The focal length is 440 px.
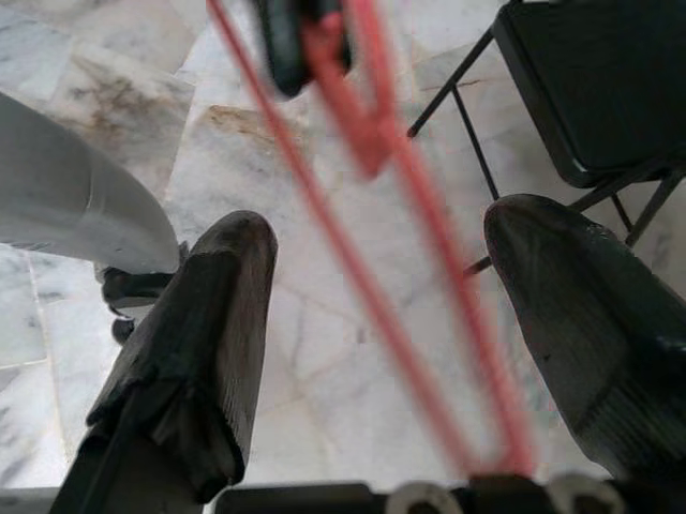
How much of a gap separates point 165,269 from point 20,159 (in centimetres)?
21.7

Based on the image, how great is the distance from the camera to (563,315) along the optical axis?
71mm

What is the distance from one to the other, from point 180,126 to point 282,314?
1.731 feet

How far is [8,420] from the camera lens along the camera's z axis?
0.724 m

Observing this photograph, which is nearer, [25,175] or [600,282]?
[600,282]

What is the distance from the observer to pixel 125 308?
467 mm

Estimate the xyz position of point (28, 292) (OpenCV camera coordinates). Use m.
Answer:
(-0.588, 0.082, 0.792)

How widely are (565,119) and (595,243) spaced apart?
681 millimetres

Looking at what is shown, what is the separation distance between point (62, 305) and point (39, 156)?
0.643 meters

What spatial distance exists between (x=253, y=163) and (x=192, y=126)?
17.9 cm

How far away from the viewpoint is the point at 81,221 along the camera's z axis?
1.026 ft

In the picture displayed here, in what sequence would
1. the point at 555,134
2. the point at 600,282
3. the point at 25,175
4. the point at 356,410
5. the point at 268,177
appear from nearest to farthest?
1. the point at 600,282
2. the point at 25,175
3. the point at 555,134
4. the point at 356,410
5. the point at 268,177

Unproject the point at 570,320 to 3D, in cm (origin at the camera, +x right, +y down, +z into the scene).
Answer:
(3.6, 1.2, 6.9)

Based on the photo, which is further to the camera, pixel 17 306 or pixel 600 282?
pixel 17 306

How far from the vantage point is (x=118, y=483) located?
5.5 cm

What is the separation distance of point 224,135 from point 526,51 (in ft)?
2.221

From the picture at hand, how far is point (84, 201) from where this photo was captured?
30.8 cm

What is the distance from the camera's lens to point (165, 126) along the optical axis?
40.39 inches

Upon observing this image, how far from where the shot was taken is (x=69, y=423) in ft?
2.417

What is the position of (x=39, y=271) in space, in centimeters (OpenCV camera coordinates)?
(-58.1, 4.3, 81.1)

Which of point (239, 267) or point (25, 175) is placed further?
point (25, 175)

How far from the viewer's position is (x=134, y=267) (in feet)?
1.385

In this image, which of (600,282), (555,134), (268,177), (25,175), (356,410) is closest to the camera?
(600,282)
